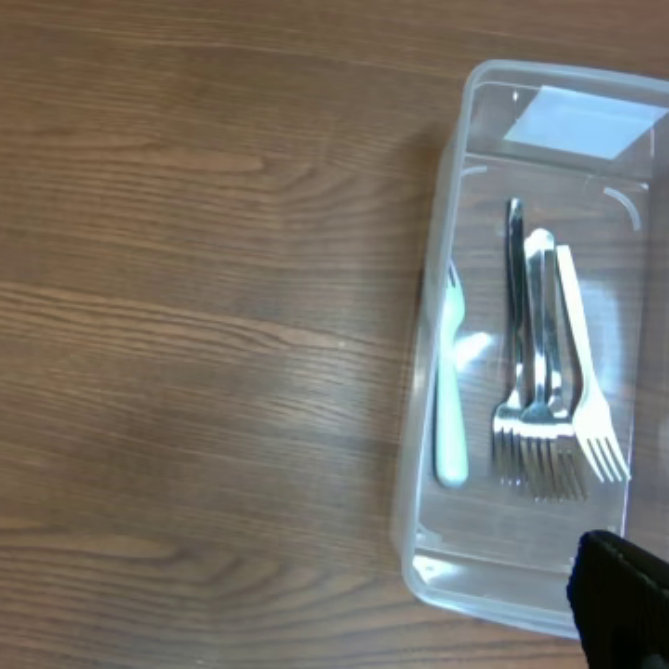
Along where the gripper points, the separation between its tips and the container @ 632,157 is 365 mm.
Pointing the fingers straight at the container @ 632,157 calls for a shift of 247 mm to the right and 0 mm up.
